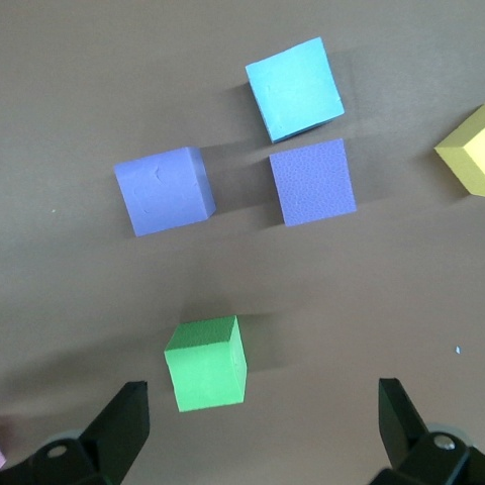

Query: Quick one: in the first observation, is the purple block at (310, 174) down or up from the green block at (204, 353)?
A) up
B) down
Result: A)
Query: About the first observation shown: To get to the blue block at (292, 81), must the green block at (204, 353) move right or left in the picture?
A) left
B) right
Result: B)
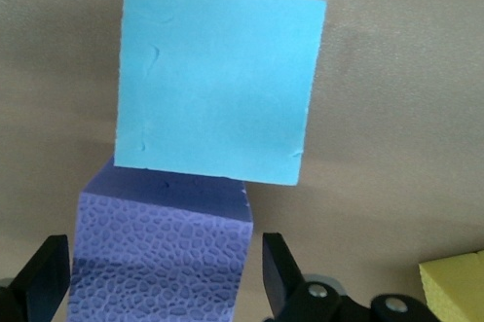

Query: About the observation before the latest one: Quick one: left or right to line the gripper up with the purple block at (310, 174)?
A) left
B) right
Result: B)
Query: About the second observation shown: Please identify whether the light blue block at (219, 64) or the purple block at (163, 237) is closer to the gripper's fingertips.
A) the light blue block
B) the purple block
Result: B)
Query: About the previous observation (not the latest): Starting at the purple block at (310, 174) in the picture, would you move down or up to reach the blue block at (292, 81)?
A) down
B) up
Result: B)
